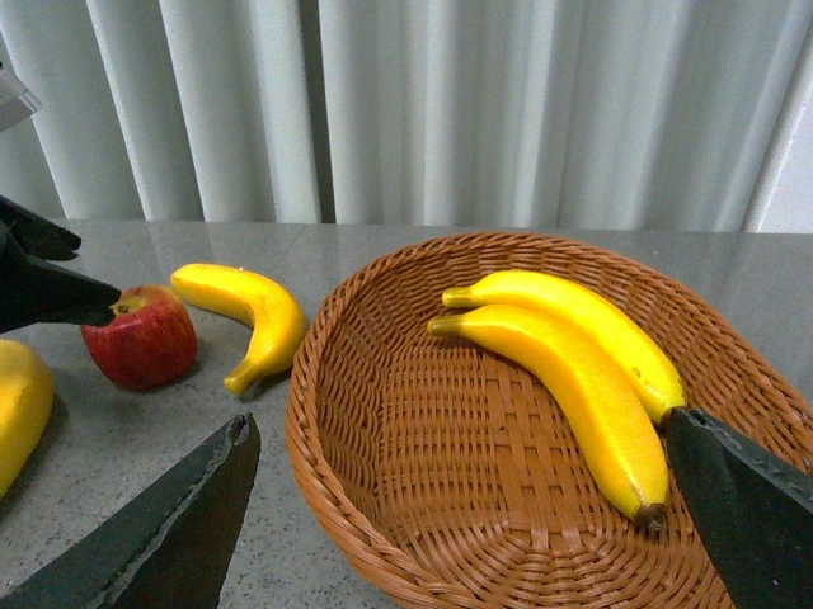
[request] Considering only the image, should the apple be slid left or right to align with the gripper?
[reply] right
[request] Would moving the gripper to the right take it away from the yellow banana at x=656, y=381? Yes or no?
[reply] no
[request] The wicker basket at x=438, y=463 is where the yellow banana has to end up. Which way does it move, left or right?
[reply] left
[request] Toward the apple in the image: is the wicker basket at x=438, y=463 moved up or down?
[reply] up
